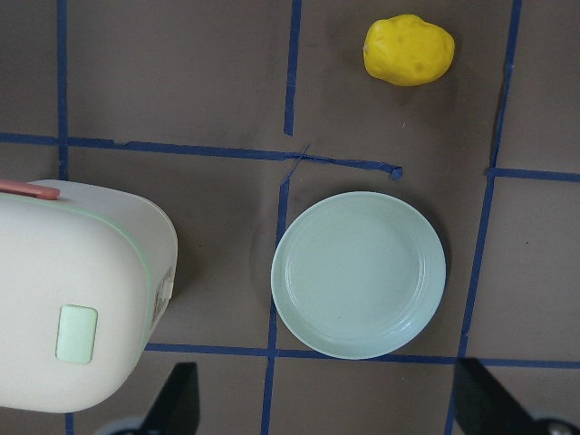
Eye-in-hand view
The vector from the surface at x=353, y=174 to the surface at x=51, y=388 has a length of 14 inches.
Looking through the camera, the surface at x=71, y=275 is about 12 inches away.
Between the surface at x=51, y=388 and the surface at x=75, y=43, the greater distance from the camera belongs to the surface at x=75, y=43.
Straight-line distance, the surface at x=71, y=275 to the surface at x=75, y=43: 11 inches.
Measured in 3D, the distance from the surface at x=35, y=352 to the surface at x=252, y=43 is 14 inches.
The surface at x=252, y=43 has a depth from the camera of 18 inches.
